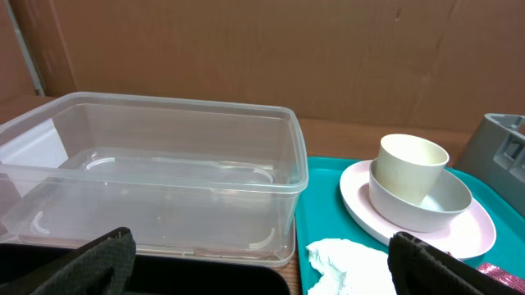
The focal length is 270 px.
<question>how much left or right till im lined up with the white bowl at <447, 201>
Measure in cm.</question>
<answer>right 23.7</answer>
<question>Would moving the gripper 9 centimeters in its pointing direction leave it still before the white bowl at <447, 201>?</question>
<answer>Yes</answer>
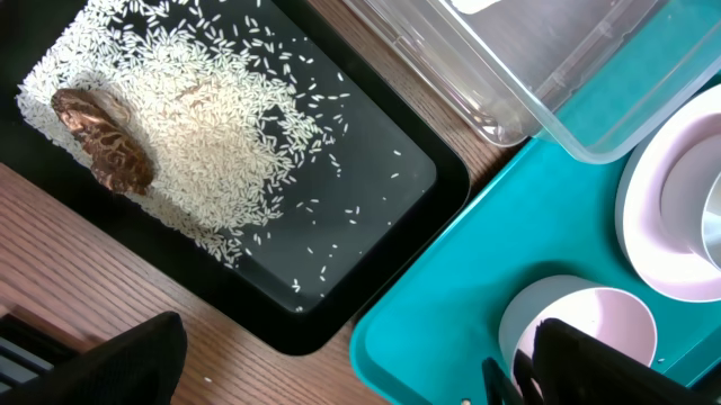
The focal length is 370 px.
<question>how much left or right till im lined up with the white bowl at <604, 311>
Measure in cm.</question>
<answer>right 20.8</answer>
<question>Would moving the gripper 30 centimeters in its pointing direction leave it still before the white bowl at <604, 311>?</question>
<answer>No</answer>
